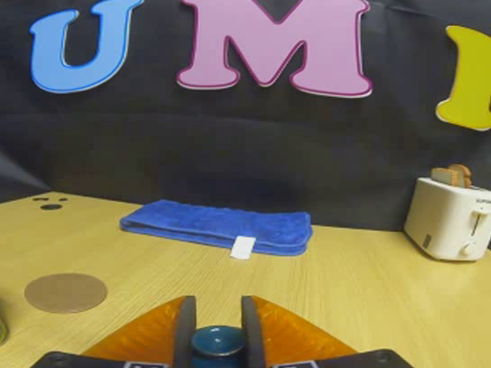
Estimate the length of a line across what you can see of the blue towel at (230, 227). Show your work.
Real size ≈ 34.1 cm
Edges: (122, 218), (310, 235)
Apparent size = √((310 - 122)² + (235 - 218)²) = 189 px
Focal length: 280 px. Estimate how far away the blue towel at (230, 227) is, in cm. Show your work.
Depth = focal length · real size / apparent size = 280 · 34.1 / 189 = 50.5 cm
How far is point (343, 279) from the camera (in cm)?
34.7
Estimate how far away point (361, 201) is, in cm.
51.0
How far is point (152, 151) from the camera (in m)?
0.556
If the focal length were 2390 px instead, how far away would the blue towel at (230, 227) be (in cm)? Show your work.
Depth = focal length · real size / apparent size = 2390 · 34.1 / 189 = 431.2 cm
